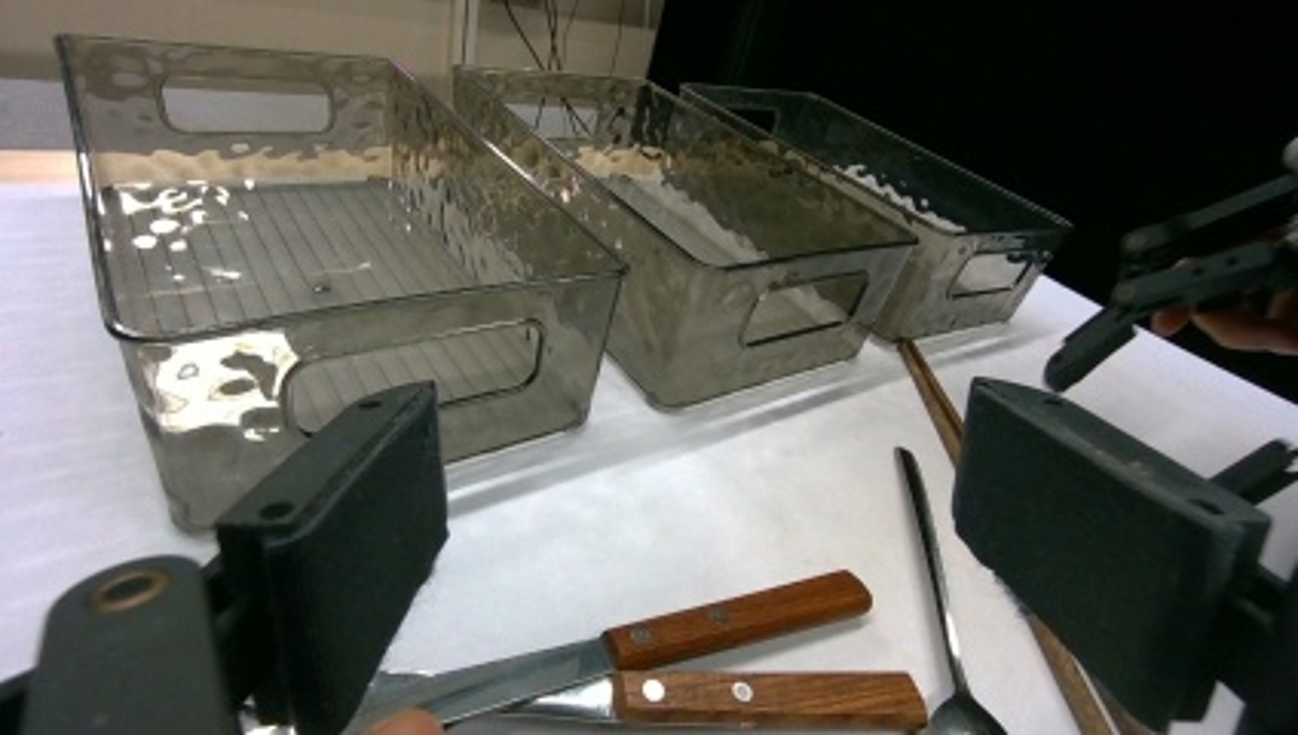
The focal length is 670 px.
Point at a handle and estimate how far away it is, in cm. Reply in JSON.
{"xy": [708, 629], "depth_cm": 20.4}
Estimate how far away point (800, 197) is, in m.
0.409
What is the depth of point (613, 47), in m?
1.601
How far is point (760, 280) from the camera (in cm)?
27.9
